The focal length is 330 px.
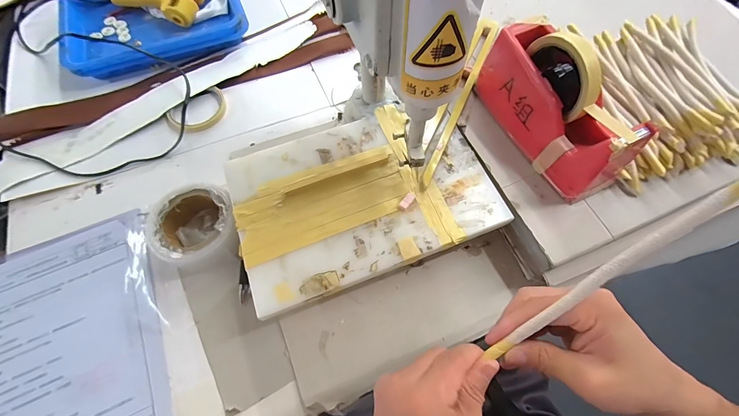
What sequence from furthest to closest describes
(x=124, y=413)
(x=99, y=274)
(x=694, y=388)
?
1. (x=99, y=274)
2. (x=124, y=413)
3. (x=694, y=388)

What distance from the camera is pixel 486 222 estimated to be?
0.373 m

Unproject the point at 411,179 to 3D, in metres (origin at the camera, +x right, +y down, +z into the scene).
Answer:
(0.052, -0.034, 0.400)

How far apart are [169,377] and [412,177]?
35.2 centimetres

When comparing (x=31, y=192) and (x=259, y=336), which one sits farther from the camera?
(x=31, y=192)

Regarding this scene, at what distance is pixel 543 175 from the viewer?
0.395m

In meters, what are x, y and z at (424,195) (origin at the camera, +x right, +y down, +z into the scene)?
(0.066, -0.015, 0.391)

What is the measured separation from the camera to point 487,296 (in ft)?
1.328

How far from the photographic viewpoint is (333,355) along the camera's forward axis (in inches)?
14.93

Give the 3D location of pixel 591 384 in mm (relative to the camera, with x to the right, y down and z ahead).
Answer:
(151, 119, 224)

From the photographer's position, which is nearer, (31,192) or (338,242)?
(338,242)

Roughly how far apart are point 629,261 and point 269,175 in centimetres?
35.8

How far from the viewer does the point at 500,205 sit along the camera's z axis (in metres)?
0.384

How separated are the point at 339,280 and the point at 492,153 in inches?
9.59

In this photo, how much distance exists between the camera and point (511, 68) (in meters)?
0.376

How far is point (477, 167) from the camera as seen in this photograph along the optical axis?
1.331ft

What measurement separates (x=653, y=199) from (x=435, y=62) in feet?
1.097

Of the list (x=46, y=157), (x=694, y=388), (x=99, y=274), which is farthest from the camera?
(x=46, y=157)

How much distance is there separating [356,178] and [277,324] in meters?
0.194

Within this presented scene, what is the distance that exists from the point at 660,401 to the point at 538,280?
18.1 centimetres

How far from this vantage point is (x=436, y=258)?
1.385ft

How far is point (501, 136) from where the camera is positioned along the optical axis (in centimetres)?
42.3

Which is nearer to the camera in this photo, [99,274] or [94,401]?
[94,401]
